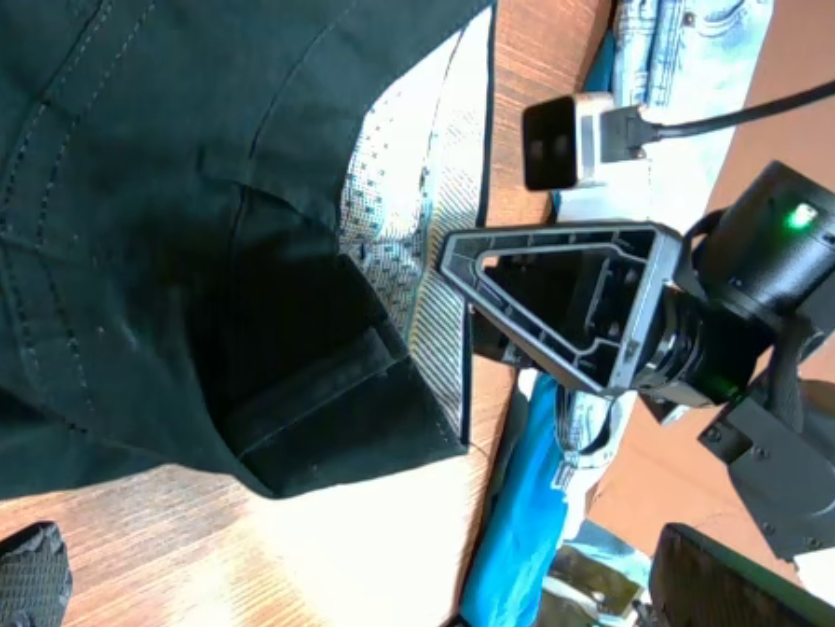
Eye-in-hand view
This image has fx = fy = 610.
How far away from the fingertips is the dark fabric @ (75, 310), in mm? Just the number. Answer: 105
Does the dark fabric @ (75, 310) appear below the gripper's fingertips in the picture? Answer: no
